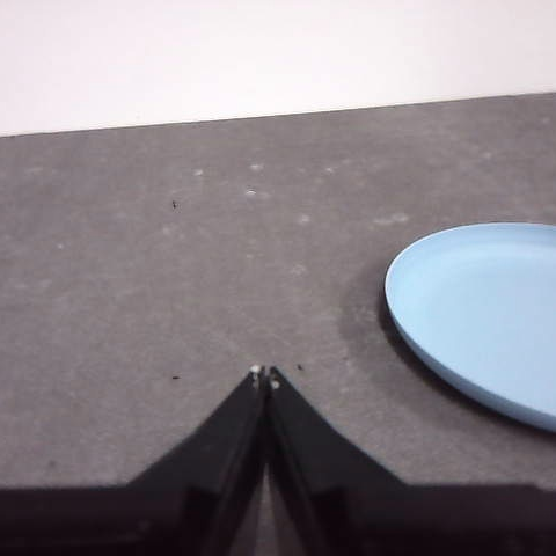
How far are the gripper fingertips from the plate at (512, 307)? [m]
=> ~0.269m
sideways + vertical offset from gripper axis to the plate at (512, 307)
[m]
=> 0.163m right, 0.068m down
